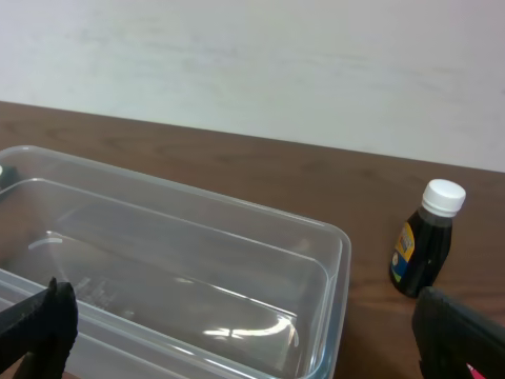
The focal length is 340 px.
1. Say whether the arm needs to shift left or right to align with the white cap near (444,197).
right
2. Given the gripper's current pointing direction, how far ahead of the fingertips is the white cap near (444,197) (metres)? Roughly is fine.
0.18
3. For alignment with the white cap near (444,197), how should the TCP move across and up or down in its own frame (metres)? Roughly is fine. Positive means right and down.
(0.16, 0.05)
